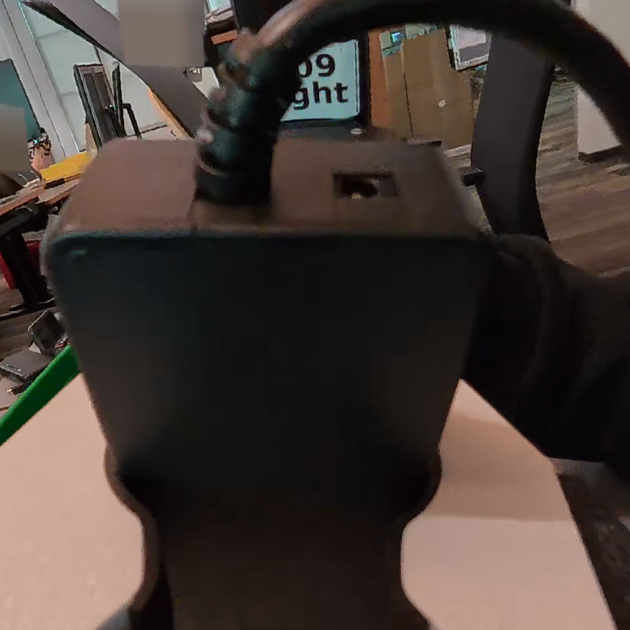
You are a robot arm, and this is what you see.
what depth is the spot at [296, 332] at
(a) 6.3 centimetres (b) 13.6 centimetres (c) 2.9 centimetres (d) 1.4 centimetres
a
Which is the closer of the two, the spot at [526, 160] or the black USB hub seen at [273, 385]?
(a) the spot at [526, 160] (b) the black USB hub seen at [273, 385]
b
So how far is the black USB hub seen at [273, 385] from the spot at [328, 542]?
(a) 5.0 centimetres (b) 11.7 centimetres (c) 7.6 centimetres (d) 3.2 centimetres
d
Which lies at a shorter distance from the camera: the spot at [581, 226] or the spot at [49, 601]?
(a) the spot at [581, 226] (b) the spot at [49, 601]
b
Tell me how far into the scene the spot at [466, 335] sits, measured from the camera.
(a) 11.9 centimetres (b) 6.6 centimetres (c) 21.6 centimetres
b
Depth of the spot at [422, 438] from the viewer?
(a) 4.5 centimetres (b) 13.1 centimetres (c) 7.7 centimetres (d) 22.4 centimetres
c
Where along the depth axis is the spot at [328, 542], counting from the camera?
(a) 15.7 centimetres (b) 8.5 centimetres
b
